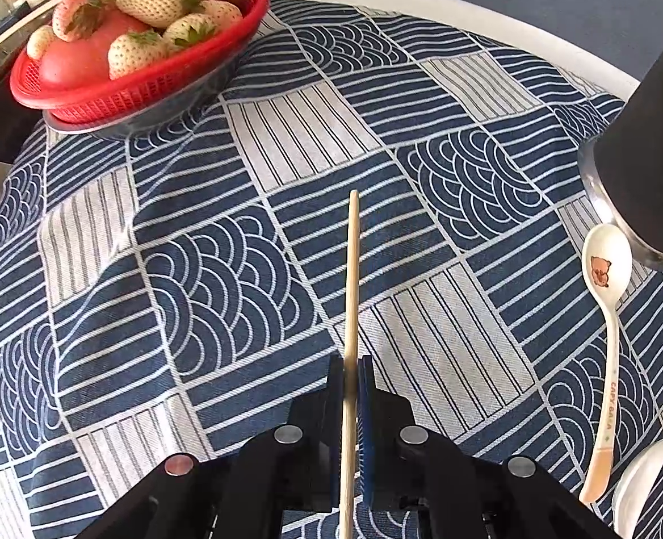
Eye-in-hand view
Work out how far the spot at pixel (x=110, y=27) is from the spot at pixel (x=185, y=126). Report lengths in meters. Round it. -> 0.09
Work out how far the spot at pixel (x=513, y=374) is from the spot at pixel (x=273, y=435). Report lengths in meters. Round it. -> 0.12
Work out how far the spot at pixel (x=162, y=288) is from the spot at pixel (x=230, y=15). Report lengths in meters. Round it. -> 0.16
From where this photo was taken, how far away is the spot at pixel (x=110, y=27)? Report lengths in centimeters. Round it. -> 13
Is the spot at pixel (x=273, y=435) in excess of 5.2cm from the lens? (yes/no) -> Yes.
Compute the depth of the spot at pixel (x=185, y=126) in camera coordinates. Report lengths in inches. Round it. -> 8
